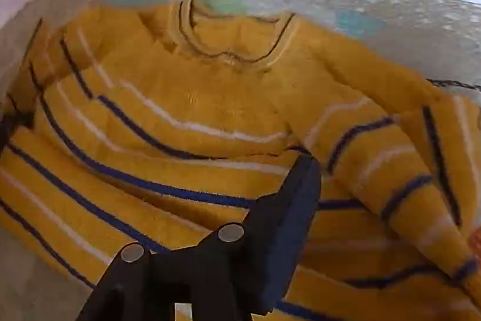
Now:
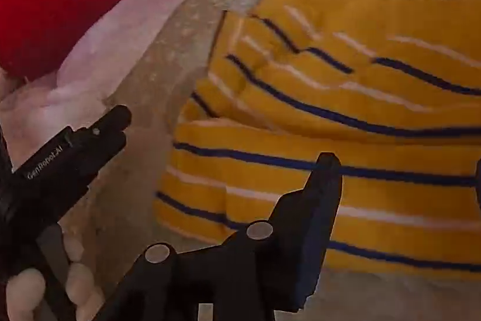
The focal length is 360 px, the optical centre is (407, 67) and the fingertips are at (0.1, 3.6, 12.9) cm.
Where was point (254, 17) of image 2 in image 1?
[61, 32]
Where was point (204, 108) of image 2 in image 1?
[13, 103]
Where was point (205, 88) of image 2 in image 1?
[15, 84]
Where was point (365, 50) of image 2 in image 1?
[113, 85]
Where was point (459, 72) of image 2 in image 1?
[159, 126]
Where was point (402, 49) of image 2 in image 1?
[122, 93]
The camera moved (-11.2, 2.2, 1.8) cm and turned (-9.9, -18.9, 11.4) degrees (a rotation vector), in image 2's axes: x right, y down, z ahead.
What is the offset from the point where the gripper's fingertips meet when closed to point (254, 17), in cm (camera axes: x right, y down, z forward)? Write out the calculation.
In image 1: (61, 32)
Lens distortion: too large to triangulate
Depth ≈ 28.7 cm
Right of the camera ≈ -13.1 cm
Down from the camera ≈ -4.2 cm
From the fingertips = (right, down, depth) - fingertips = (-13.1, -4.2, 28.7) - (0.1, 3.6, 12.9) = (-13.2, -7.8, 15.8) cm
Between the fingers? no
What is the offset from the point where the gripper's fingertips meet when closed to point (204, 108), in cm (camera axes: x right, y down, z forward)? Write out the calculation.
In image 1: (13, 103)
Lens distortion: too large to triangulate
Depth ≈ 24.1 cm
Right of the camera ≈ -15.4 cm
Down from the camera ≈ 3.1 cm
From the fingertips = (right, down, depth) - fingertips = (-15.4, 3.1, 24.1) - (0.1, 3.6, 12.9) = (-15.5, -0.5, 11.2) cm
Between the fingers? no
